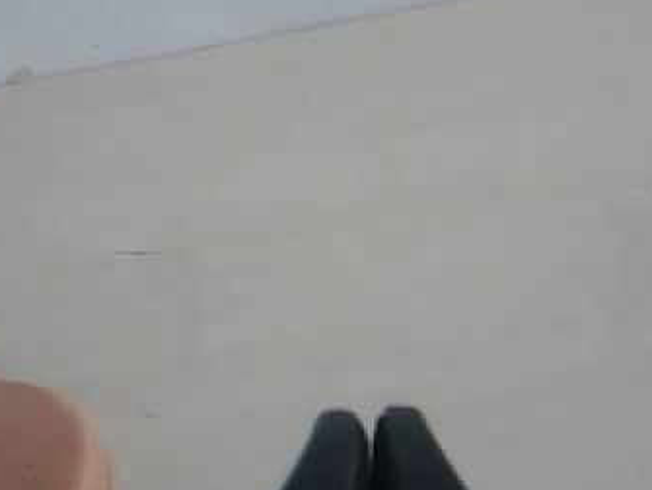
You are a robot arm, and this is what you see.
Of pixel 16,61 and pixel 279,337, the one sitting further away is pixel 16,61.
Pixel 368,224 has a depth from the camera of 46 centimetres.
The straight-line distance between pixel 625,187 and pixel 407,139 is 13 centimetres.
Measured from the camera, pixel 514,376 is 36 centimetres away.
